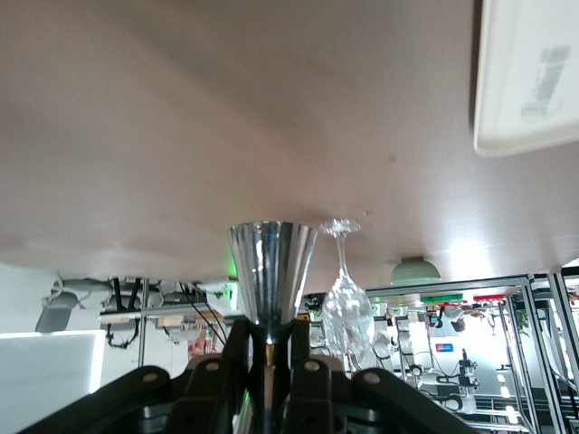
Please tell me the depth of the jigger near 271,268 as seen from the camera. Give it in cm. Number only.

14

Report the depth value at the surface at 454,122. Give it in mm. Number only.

286

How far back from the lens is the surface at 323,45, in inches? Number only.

8

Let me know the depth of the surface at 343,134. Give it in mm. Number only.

296

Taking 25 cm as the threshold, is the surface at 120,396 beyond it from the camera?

Nope

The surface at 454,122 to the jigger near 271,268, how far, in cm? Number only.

23

